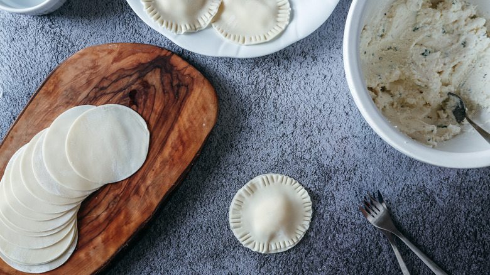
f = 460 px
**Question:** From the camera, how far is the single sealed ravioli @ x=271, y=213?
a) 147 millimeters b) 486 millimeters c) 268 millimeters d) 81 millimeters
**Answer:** b

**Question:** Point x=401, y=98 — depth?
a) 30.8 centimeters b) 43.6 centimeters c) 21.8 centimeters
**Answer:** b

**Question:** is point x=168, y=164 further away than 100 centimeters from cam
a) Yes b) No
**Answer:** b

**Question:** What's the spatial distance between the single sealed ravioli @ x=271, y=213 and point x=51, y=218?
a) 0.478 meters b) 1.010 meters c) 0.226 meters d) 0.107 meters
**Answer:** c

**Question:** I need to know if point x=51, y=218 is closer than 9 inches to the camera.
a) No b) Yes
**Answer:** a

